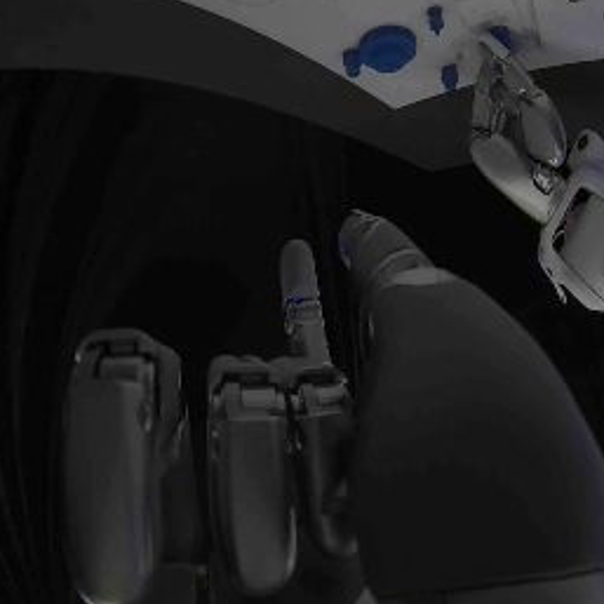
> From the camera, how far is pixel (339, 10) (centimetres)? Round it.
24 cm
> How far off is pixel (125, 262) from whoever took this picture (centimetres)? Round it.
76 cm
> Which sits closer to the camera, pixel (426, 45) or pixel (151, 252), in this frame?
pixel (426, 45)
> distance camera pixel (292, 189)
I need it in centimetres. Round it.
89 cm
> Distance from pixel (151, 252) to pixel (125, 262) (centimetres)? Round it.
7 cm
> Report the depth value at pixel (323, 29). I need it in centimetres. Round it.
27 cm
> distance camera pixel (177, 149)
I need it in centimetres. Round it.
76 cm
> What is the Euclidean distance between pixel (323, 29) and pixel (426, 45) (centimetres)? Round it.
12 cm
